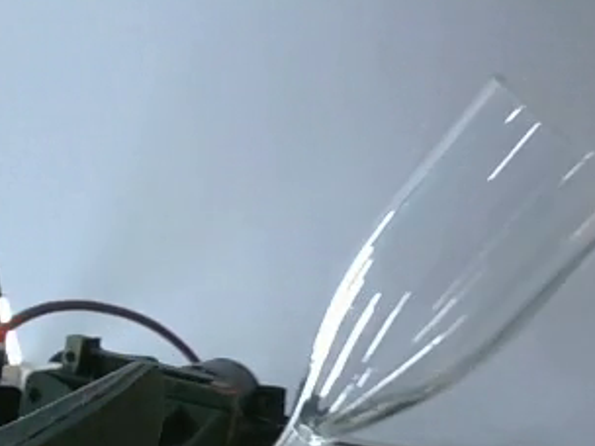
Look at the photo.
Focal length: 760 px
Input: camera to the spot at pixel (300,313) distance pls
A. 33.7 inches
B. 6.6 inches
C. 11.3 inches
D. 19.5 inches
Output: A. 33.7 inches
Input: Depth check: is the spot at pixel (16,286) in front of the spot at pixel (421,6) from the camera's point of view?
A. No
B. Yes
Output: A. No
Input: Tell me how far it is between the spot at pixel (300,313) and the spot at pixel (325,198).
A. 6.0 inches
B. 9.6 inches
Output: A. 6.0 inches
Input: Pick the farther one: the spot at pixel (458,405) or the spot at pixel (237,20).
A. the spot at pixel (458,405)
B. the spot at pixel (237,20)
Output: A. the spot at pixel (458,405)
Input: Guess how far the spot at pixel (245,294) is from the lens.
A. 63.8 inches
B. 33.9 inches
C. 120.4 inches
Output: B. 33.9 inches
